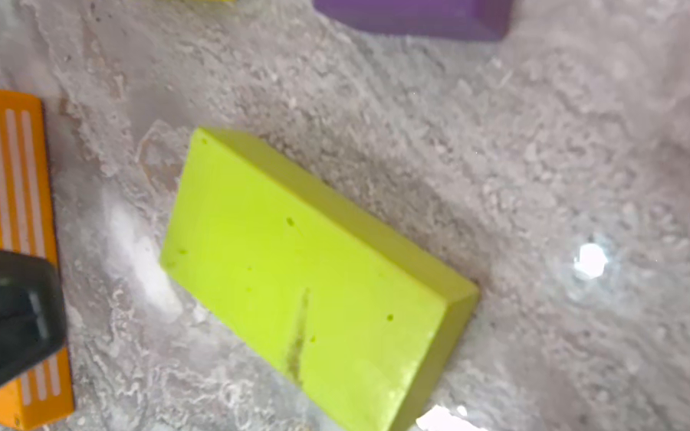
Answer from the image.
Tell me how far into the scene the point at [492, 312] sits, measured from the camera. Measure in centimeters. 8.7
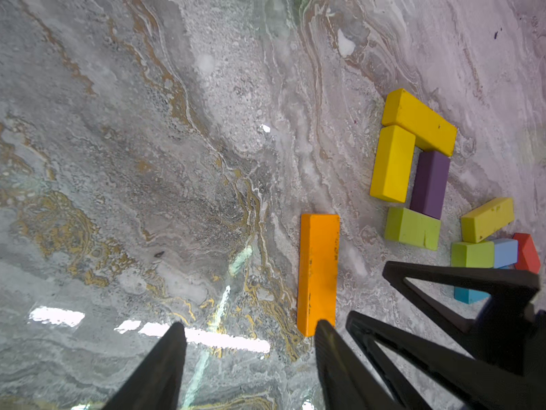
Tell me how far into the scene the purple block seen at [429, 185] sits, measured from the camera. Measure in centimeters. 24.3
